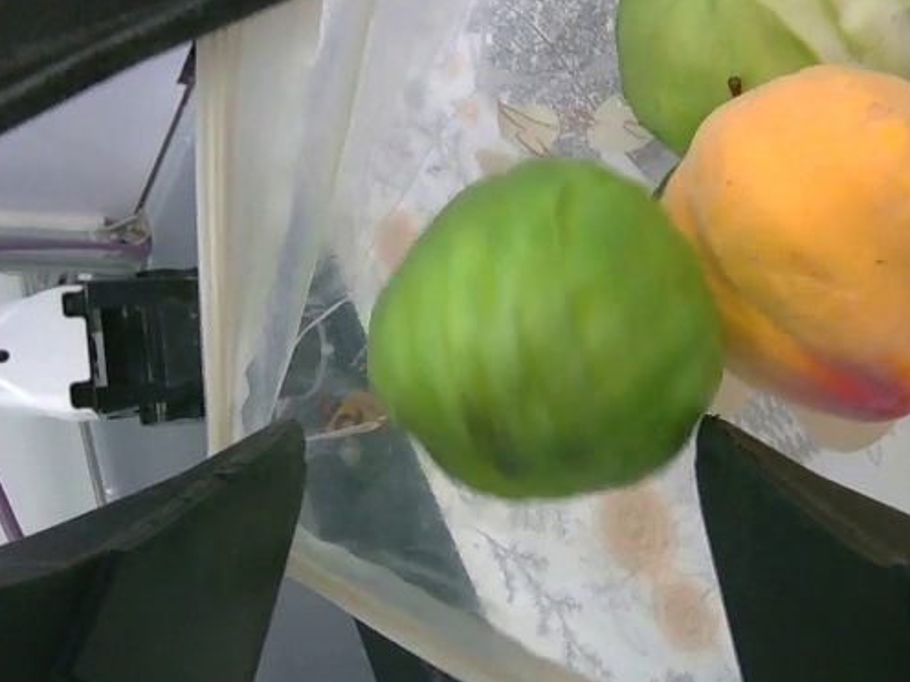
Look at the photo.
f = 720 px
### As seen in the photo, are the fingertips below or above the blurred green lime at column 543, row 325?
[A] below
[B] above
A

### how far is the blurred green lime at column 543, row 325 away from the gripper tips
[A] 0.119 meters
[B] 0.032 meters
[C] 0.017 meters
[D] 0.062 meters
B

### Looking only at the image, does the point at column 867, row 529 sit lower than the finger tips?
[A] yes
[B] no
A

